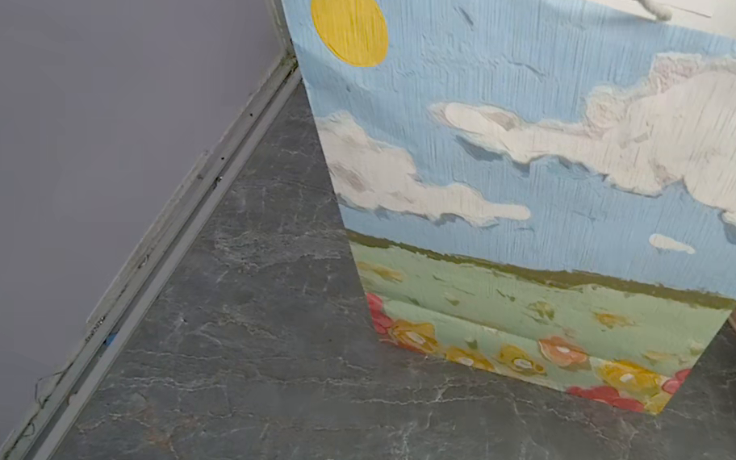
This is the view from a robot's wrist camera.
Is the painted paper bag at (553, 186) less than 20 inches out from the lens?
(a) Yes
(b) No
a
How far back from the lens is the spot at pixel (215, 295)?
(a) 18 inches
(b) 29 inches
a
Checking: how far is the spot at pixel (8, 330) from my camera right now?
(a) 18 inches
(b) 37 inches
a
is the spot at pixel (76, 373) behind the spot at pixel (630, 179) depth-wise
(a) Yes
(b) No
a
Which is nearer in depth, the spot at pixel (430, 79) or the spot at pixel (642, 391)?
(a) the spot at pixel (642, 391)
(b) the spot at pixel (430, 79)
b
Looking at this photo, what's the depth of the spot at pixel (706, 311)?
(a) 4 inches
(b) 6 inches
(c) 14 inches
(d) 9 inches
d
